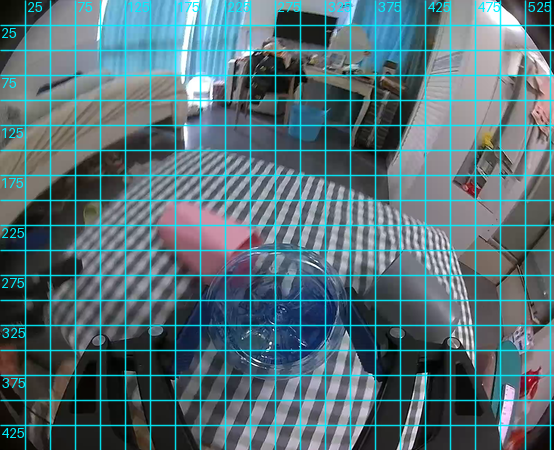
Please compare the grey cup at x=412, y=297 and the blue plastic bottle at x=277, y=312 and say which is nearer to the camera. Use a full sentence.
Between the blue plastic bottle at x=277, y=312 and the grey cup at x=412, y=297, the nearer to the camera turns out to be the blue plastic bottle.
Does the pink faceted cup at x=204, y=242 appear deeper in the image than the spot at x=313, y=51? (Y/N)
N.
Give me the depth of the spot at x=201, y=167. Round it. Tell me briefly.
The spot at x=201, y=167 is at a depth of 14 in.
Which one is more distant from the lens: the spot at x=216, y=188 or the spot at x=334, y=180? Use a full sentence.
Comparing how far the spot at x=216, y=188 and the spot at x=334, y=180 are from the camera, the farther is the spot at x=334, y=180.
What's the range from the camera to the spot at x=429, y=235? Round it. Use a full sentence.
Seen from the camera, the spot at x=429, y=235 lies at a depth of 13 in.
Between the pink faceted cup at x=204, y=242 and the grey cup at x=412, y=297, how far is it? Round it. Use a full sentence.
The distance separating the grey cup at x=412, y=297 and the pink faceted cup at x=204, y=242 is roughly 8 in.
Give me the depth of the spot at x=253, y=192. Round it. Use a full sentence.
The picture puts the spot at x=253, y=192 at a depth of 13 in.
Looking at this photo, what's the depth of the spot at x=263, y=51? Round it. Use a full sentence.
The z-distance from the camera to the spot at x=263, y=51 is 46 in.
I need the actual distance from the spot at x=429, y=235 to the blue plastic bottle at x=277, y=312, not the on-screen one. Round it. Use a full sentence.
The actual distance between the spot at x=429, y=235 and the blue plastic bottle at x=277, y=312 is close to 15 in.
